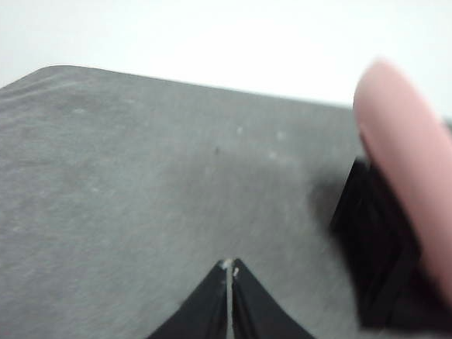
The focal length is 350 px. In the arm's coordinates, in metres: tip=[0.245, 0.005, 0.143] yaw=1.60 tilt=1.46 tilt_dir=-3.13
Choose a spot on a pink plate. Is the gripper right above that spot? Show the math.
Pink plate: at (418, 178)
Going straight down, the gripper lands: below the image
Offset right in the image ~ 0.101 m
Offset up in the image ~ 0.078 m
Image right, in the arm's axes = (cos(yaw), sin(yaw)) = (cos(1.60), sin(1.60)) = (-0.029, 1.000)
Image up, in the arm's axes = (-sin(yaw), cos(yaw)) = (-1.000, -0.029)
Move = offset right * image right + offset up * image up = 0.101 * (-0.029, 1.000) + 0.078 * (-1.000, -0.029) = (-0.081, 0.099) m
Goal = tip + move = (0.245, 0.005) + (-0.081, 0.099) = (0.164, 0.104) m
Distance to move = sqrt((-0.081)**2 + 0.099**2) = 0.128 m
Lined up (within 0.02 m)? 0.128 >= 0.02, so no
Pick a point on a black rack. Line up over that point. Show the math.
Black rack: at (375, 248)
Going straight down, the gripper lands: below the image
Offset right in the image ~ 0.121 m
Offset up in the image ~ 0.120 m
Image right, in the arm's axes = (cos(yaw), sin(yaw)) = (cos(1.60), sin(1.60)) = (-0.029, 1.000)
Image up, in the arm's axes = (-sin(yaw), cos(yaw)) = (-1.000, -0.029)
Move = offset right * image right + offset up * image up = 0.121 * (-0.029, 1.000) + 0.120 * (-1.000, -0.029) = (-0.124, 0.118) m
Goal = tip + move = (0.245, 0.005) + (-0.124, 0.118) = (0.121, 0.123) m
Distance to move = sqrt((-0.124)**2 + 0.118**2) = 0.171 m
Lined up to begin with (within 0.02 m)? 0.171 >= 0.02, so no
